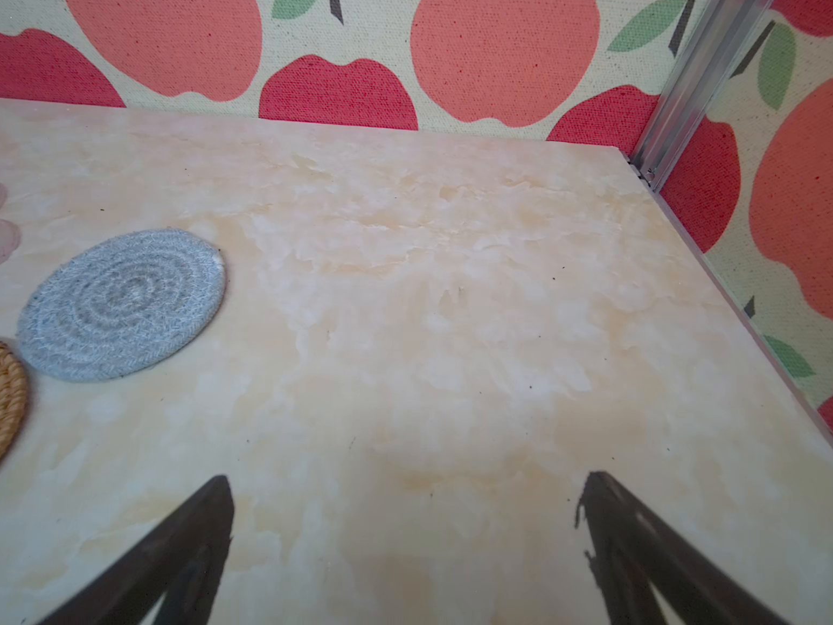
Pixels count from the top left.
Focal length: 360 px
**Question:** how far is the knitted coaster near <124, 305> in front of gripper along the direction its pointing
[mm]
**Answer:** 122 millimeters.

**Question:** Q: lateral offset of the knitted coaster near <124, 305> from the end effector's fingertips. [mm]
**Answer:** Left by 162 millimeters.

